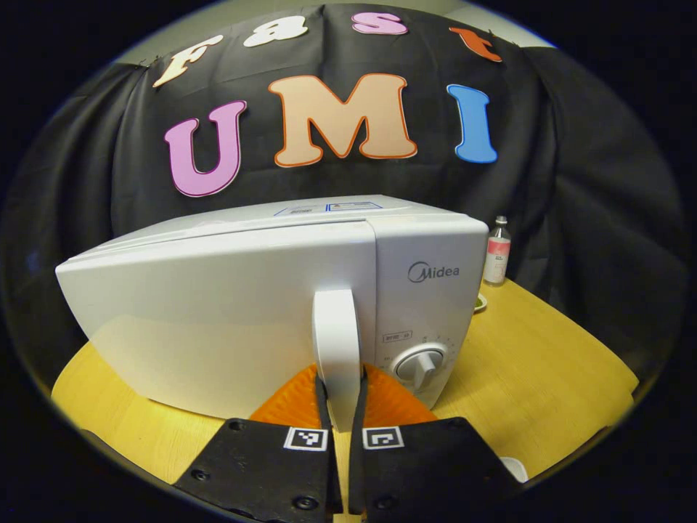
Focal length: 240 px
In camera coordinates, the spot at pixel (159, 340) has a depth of 0.121 m.
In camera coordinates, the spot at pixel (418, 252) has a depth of 0.115 m.
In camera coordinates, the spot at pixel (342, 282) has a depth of 0.116 m.
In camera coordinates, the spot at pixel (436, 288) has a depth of 0.124 m.
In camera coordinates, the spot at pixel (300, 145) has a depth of 0.473 m.
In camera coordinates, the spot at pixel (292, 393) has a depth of 0.093 m.
